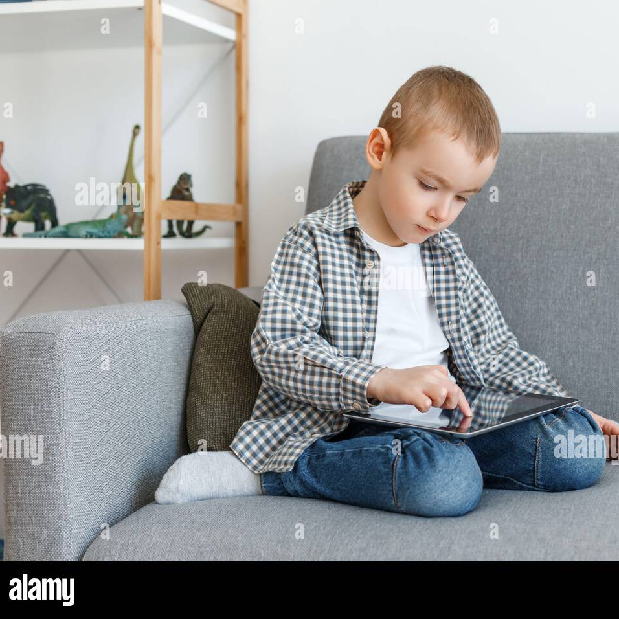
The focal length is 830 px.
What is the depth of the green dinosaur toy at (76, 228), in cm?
160.2
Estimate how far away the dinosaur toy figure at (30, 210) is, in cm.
172.6
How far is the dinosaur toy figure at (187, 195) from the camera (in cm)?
167.2
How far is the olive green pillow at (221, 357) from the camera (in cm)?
119.6
